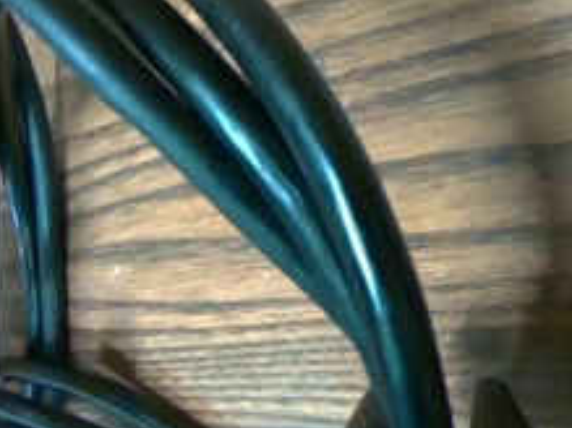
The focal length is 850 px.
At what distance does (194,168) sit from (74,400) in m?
0.122

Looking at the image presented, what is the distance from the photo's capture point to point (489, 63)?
0.295ft

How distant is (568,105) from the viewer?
0.277ft

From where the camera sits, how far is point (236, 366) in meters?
0.146

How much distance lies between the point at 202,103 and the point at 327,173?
0.015 m

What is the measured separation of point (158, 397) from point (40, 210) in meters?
0.041

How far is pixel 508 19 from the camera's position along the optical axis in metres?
0.086

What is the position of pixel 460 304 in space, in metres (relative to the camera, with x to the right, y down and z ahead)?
(0.022, 0.011, 0.105)

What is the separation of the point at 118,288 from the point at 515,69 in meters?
0.098

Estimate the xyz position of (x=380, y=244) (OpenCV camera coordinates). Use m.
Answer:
(0.008, 0.003, 0.072)

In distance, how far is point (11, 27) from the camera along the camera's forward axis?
151mm

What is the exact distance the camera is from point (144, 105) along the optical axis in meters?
0.081

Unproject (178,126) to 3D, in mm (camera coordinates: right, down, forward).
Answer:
(-9, -8, 81)

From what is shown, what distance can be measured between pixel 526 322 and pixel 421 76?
0.103ft

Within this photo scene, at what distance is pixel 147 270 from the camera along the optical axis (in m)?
0.156

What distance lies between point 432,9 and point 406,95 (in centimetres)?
1.2

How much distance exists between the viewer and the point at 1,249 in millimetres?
194

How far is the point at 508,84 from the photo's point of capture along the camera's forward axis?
8.9 centimetres
